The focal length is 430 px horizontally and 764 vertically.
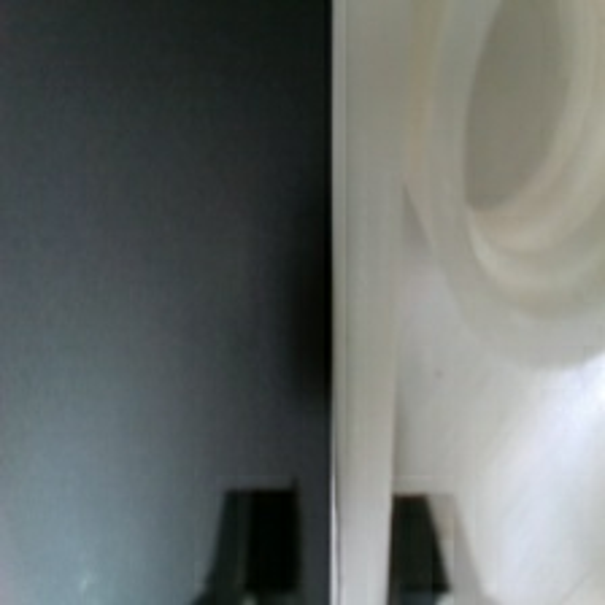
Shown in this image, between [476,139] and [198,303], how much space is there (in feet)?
0.177

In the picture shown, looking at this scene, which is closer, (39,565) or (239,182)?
(239,182)

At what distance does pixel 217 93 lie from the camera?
73mm

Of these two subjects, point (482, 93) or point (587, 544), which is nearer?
point (482, 93)

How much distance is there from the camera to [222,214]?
7.5cm

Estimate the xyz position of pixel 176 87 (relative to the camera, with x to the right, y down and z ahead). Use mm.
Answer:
(-23, -21, 76)

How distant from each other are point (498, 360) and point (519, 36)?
0.112ft

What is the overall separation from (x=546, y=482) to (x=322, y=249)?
0.058 meters

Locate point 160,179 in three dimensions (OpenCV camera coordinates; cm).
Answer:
(-2.6, -1.2, 7.7)

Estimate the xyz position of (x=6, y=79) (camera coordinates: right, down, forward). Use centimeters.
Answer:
(-5.4, -2.2, 7.6)

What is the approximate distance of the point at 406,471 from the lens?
0.089 m

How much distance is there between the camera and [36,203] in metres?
0.081

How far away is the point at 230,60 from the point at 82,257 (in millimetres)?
36

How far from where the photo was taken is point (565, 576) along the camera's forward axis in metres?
0.098

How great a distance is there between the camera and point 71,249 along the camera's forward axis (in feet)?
0.265

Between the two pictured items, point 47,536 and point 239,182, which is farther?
point 47,536

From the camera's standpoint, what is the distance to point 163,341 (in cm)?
8.8

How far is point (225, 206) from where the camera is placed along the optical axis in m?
0.075

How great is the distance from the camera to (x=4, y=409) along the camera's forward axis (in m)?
0.092

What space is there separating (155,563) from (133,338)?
1.36 inches

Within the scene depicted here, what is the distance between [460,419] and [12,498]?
100mm
